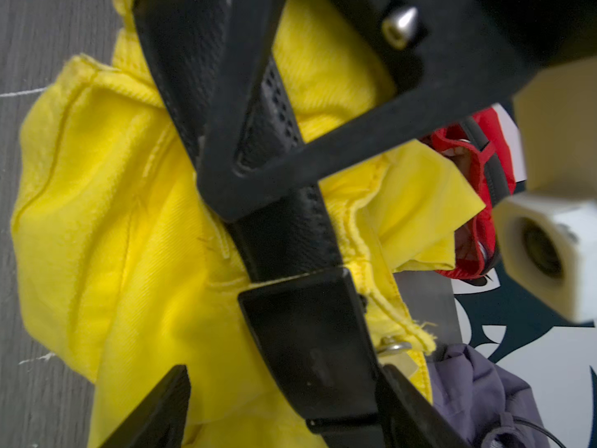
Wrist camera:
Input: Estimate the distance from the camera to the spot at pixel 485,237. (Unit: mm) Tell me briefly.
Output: Maybe 379 mm.
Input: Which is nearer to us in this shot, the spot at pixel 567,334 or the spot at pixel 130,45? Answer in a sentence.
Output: The spot at pixel 130,45 is nearer the lens.
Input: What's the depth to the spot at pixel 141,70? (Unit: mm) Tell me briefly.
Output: 78 mm, roughly.
